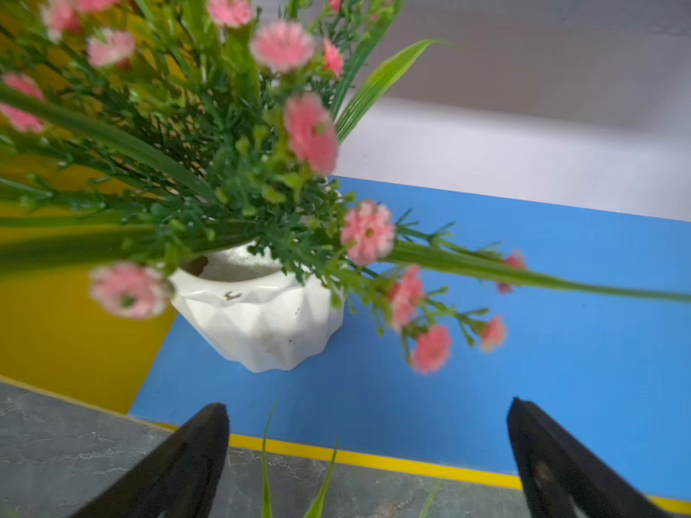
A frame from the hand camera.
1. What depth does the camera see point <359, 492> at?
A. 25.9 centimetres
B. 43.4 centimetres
A. 25.9 centimetres
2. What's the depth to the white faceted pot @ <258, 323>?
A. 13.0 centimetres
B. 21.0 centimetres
A. 13.0 centimetres
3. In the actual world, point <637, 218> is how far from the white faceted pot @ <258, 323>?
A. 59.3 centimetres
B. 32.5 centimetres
B. 32.5 centimetres
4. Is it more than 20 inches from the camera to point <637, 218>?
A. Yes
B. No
B. No
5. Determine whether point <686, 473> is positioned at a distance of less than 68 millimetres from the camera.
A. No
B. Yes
A. No
